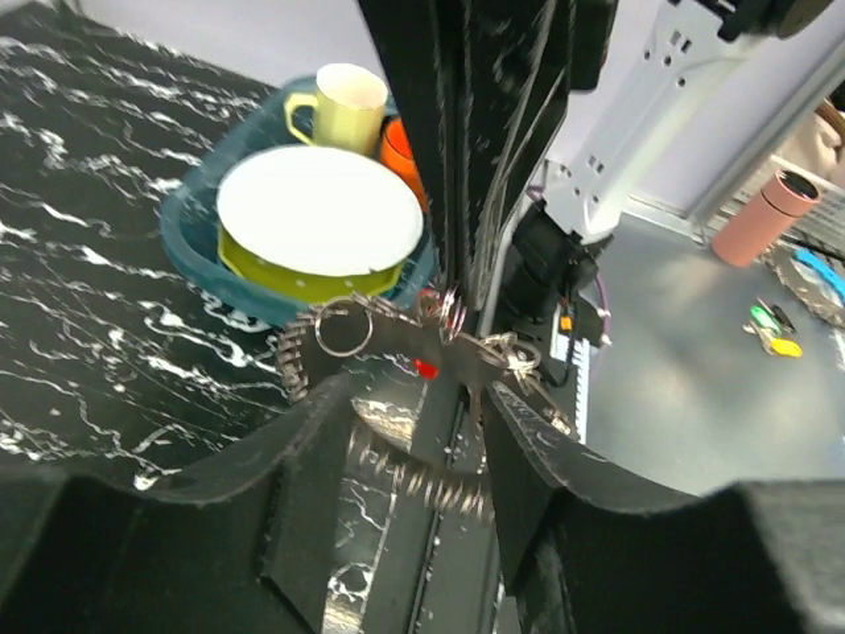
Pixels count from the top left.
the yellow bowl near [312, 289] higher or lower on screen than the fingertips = higher
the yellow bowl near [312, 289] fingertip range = 0.355 m
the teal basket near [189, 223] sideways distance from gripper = 0.219 m left
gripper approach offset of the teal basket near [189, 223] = 0.296 m
